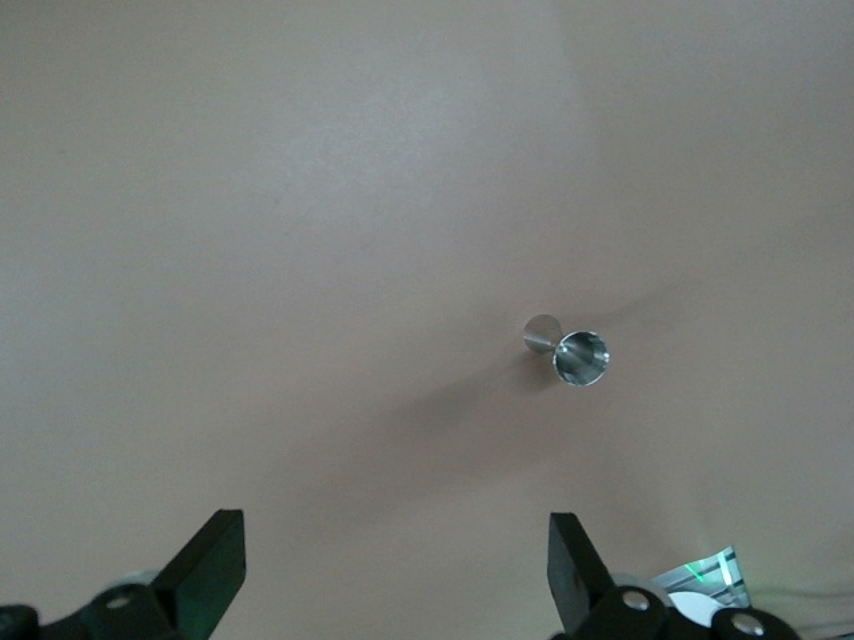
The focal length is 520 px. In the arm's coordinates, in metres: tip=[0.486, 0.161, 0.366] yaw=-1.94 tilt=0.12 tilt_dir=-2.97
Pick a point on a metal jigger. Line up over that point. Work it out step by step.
Metal jigger: at (570, 352)
Spot straight below the gripper: (398, 316)
Error right in the picture ≈ 0.149 m
Error up in the picture ≈ -0.020 m
Picture right, in the arm's axes = (cos(yaw), sin(yaw)) = (cos(-1.94), sin(-1.94)) = (-0.361, -0.933)
Picture up, in the arm's axes = (-sin(yaw), cos(yaw)) = (0.933, -0.361)
Move = error right × picture right + error up × picture up = 0.149 × (-0.361, -0.933) + (-0.020) × (0.933, -0.361) = (-0.072, -0.132) m
New position = tip + move = (0.486, 0.161) + (-0.072, -0.132) = (0.414, 0.029) m
Distance to move = √((-0.072)² + (-0.132)²) = 0.150 m
Already lined up (within 0.02 m)? 0.150 ≥ 0.02, so no
